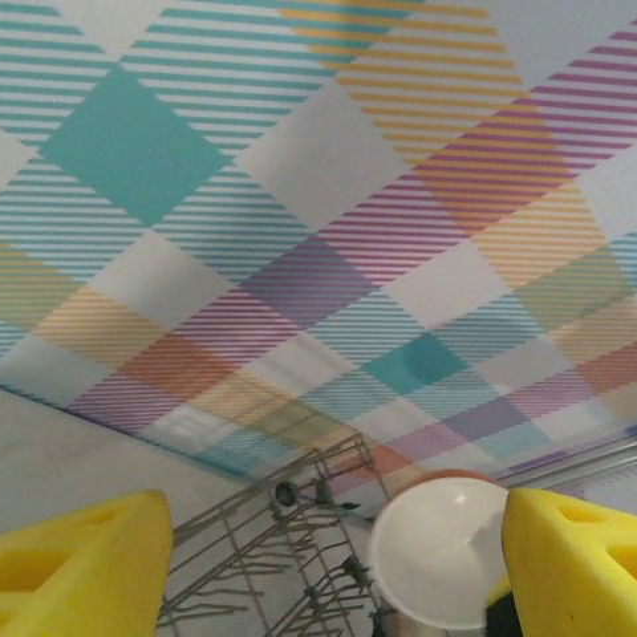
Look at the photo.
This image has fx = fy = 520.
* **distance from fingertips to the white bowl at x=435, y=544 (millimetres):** 327
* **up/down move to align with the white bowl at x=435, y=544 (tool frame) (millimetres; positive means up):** -245
